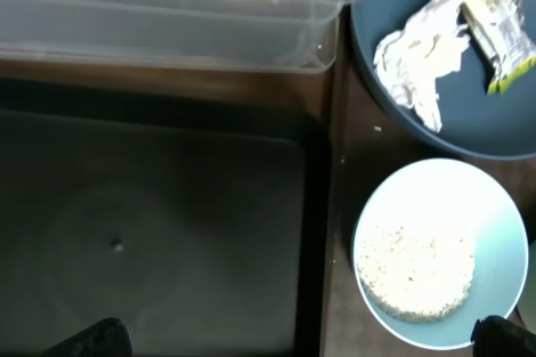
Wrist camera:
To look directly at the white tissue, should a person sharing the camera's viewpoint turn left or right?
right
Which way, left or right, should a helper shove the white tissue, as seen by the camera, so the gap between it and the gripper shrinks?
left
